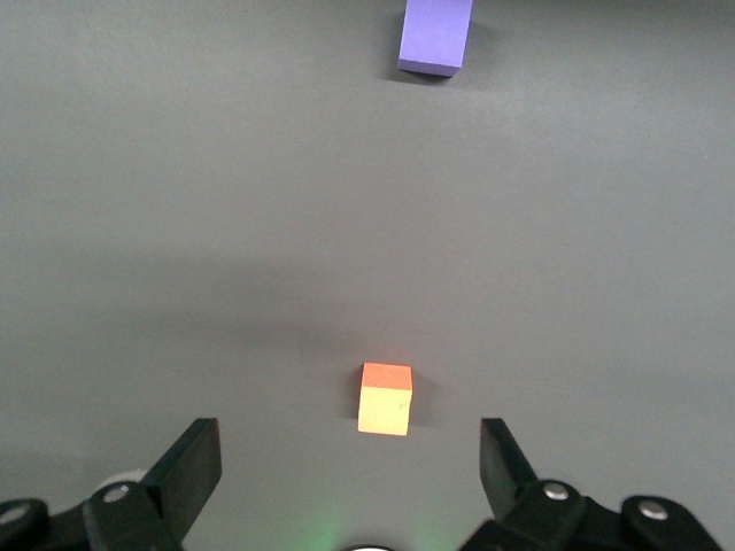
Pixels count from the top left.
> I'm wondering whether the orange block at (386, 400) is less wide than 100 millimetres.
Yes
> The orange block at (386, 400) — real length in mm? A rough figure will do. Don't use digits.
Eighty-six millimetres
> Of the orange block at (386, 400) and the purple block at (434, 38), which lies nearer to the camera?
The purple block
